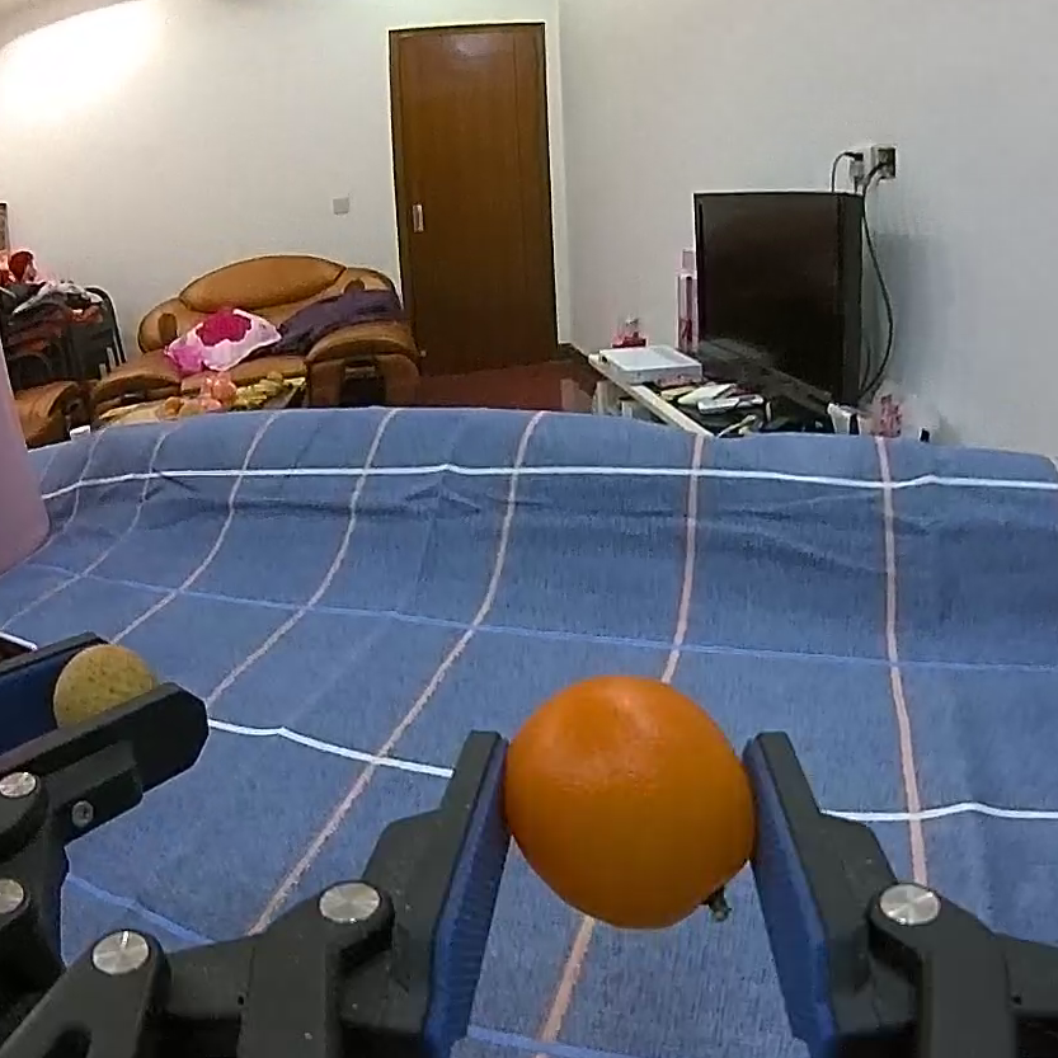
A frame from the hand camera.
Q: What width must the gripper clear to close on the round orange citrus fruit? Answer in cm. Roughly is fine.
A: 3 centimeters
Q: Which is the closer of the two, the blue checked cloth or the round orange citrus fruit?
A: the round orange citrus fruit
